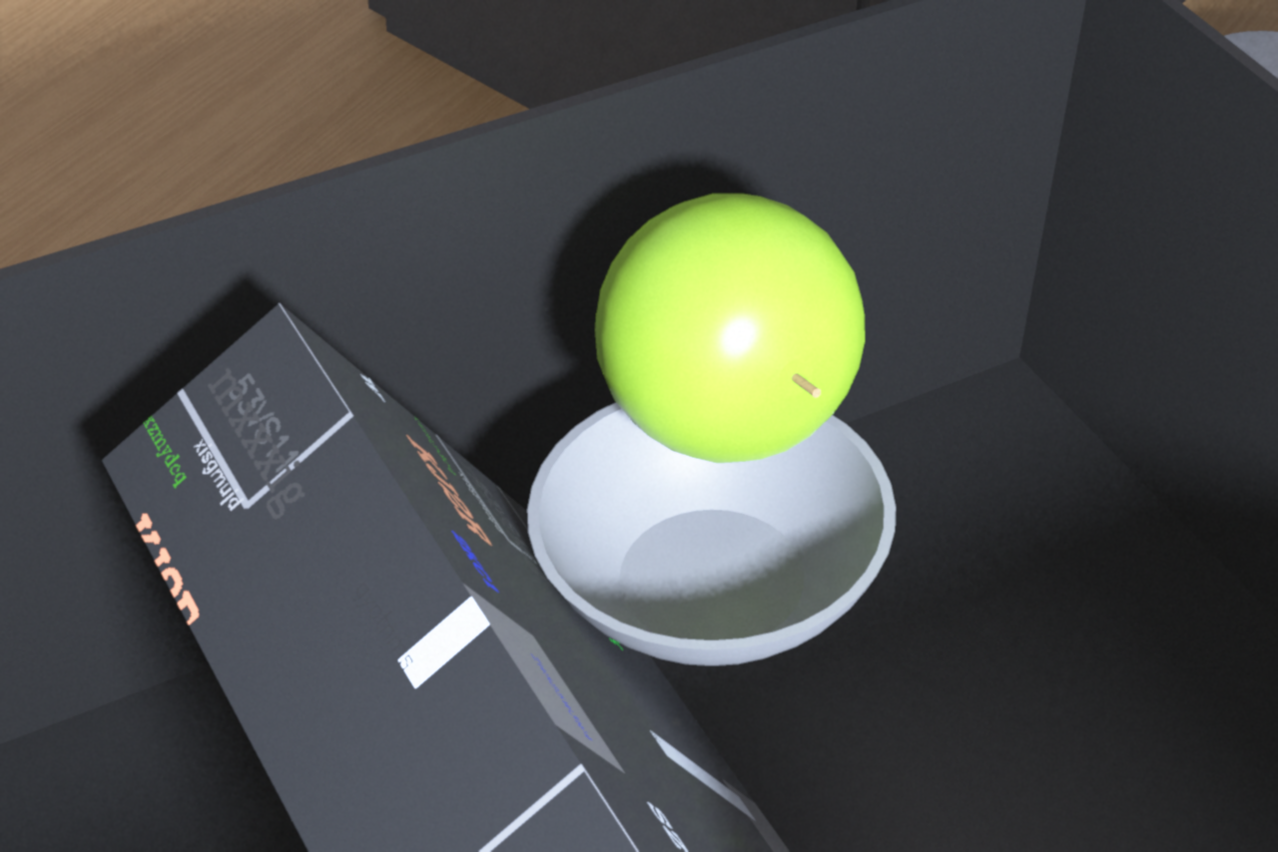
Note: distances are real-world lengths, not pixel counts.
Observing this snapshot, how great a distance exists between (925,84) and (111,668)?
0.985 feet

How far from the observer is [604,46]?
0.844 metres

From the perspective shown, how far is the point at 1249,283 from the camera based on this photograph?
66.0cm

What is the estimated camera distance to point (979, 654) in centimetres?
69.0

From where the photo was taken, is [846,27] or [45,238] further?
[45,238]

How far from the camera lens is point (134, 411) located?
601mm

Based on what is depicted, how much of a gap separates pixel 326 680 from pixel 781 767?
8.03 inches

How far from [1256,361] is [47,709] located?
14.76 inches

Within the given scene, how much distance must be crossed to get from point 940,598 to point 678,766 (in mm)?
183

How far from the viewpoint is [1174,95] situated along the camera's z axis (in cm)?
66.3

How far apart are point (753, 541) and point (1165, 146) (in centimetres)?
17.9

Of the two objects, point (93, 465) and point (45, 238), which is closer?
point (93, 465)

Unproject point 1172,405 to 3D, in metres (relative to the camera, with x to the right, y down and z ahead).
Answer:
(0.171, -0.007, 0.716)

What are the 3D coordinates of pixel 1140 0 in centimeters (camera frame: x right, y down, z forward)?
(14.9, -12.7, 66.3)

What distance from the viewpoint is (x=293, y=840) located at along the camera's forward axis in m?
0.635

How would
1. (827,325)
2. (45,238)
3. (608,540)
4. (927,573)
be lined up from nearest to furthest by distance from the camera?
(827,325) < (608,540) < (927,573) < (45,238)

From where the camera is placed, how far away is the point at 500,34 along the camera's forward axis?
2.896 ft

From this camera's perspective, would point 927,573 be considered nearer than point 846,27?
No

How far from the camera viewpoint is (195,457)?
541mm

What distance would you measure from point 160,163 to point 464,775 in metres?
0.463

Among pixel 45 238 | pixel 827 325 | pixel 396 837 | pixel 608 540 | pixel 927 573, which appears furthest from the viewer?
pixel 45 238

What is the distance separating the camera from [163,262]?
0.574 m

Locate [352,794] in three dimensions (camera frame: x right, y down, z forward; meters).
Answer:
(-0.061, 0.079, 0.474)
